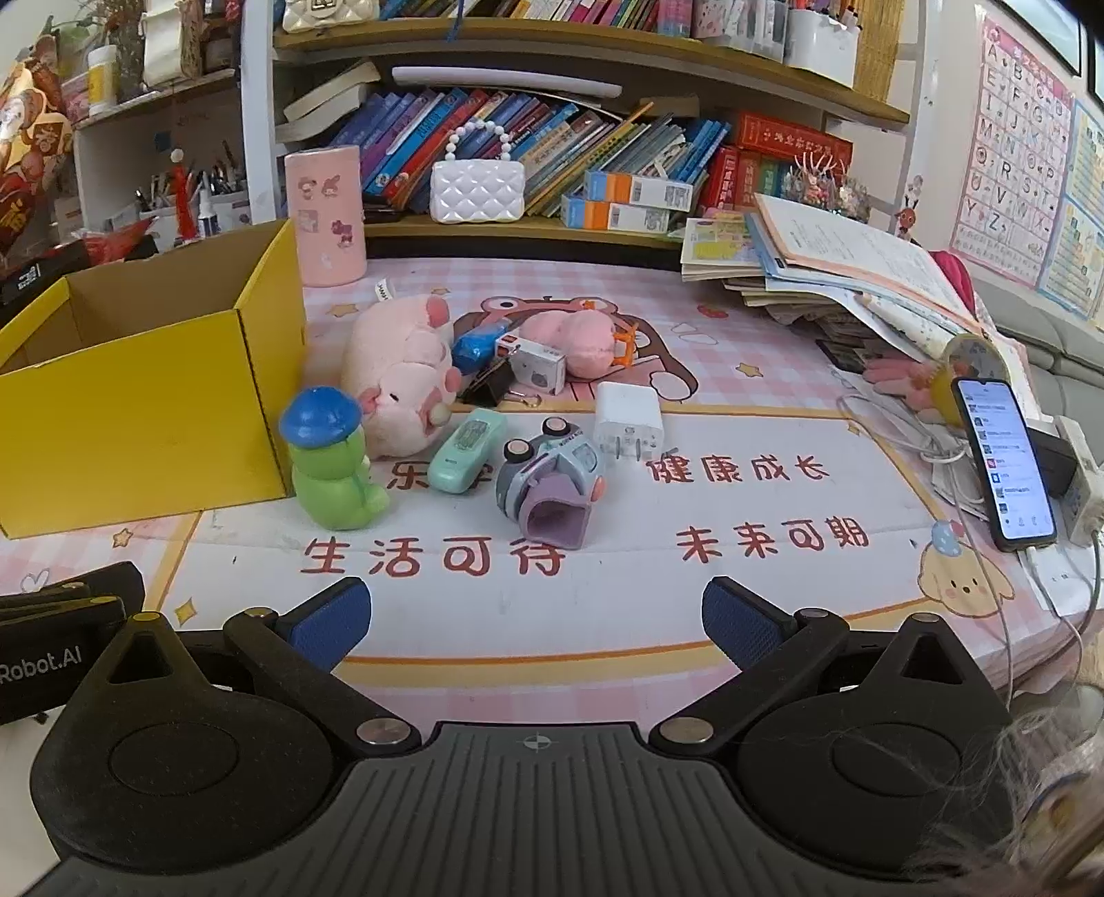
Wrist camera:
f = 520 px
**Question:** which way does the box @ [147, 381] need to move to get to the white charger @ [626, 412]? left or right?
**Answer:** Right.

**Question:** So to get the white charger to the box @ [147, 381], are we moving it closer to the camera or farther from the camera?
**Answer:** Closer.

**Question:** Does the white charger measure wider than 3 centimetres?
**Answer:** Yep.

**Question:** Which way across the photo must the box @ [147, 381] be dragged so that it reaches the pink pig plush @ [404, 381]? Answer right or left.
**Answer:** Right.

